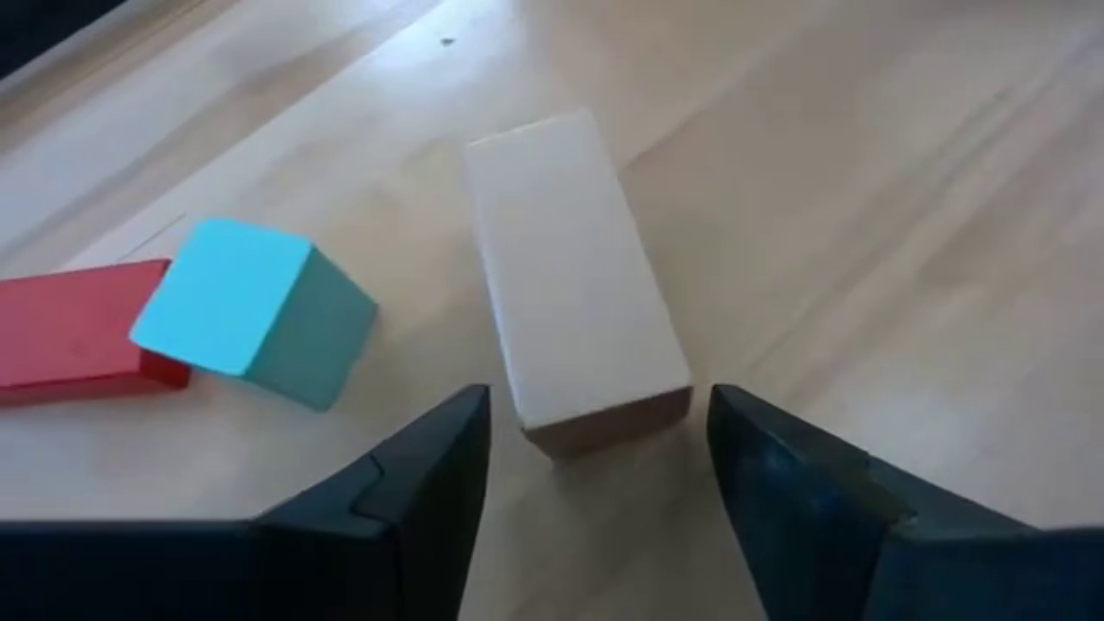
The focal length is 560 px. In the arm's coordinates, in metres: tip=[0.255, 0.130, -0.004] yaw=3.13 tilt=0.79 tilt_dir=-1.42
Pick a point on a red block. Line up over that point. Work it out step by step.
Red block: pixel (69, 325)
Going straight down, the gripper lands at: (607, 413)
Error right in the picture ~ -0.128 m
Error up in the picture ~ 0.025 m
Picture right, in the arm's axes = (cos(yaw), sin(yaw)) = (cos(3.13), sin(3.13)) = (-1.000, 0.012)
Picture up, in the arm's axes = (-sin(yaw), cos(yaw)) = (-0.012, -1.000)
Move = error right * picture right + error up * picture up = -0.128 * (-1.000, 0.012) + 0.025 * (-0.012, -1.000) = (0.128, -0.027) m
Goal = tip + move = (0.255, 0.130) + (0.128, -0.027) = (0.383, 0.103) m
Distance to move = sqrt(0.128**2 + (-0.027)**2) = 0.131 m
Lined up to begin with (within 0.02 m)? 0.131 >= 0.02, so no
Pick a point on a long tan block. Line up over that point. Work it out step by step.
Long tan block: pixel (573, 278)
Going straight down, the gripper lands at: (607, 413)
Error right in the picture ~ -0.004 m
Error up in the picture ~ 0.019 m
Picture right, in the arm's axes = (cos(yaw), sin(yaw)) = (cos(3.13), sin(3.13)) = (-1.000, 0.012)
Picture up, in the arm's axes = (-sin(yaw), cos(yaw)) = (-0.012, -1.000)
Move = error right * picture right + error up * picture up = -0.004 * (-1.000, 0.012) + 0.019 * (-0.012, -1.000) = (0.004, -0.019) m
Goal = tip + move = (0.255, 0.130) + (0.004, -0.019) = (0.259, 0.111) m
Distance to move = sqrt(0.004**2 + (-0.019)**2) = 0.019 m
Lined up to begin with (within 0.02 m)? 0.019 < 0.02, so yes
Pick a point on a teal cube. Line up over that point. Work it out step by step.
Teal cube: pixel (256, 311)
Going straight down, the gripper lands at: (607, 413)
Error right in the picture ~ -0.066 m
Error up in the picture ~ 0.017 m
Picture right, in the arm's axes = (cos(yaw), sin(yaw)) = (cos(3.13), sin(3.13)) = (-1.000, 0.012)
Picture up, in the arm's axes = (-sin(yaw), cos(yaw)) = (-0.012, -1.000)
Move = error right * picture right + error up * picture up = -0.066 * (-1.000, 0.012) + 0.017 * (-0.012, -1.000) = (0.066, -0.018) m
Goal = tip + move = (0.255, 0.130) + (0.066, -0.018) = (0.321, 0.112) m
Distance to move = sqrt(0.066**2 + (-0.018)**2) = 0.068 m
Lined up to begin with (within 0.02 m)? 0.068 >= 0.02, so no
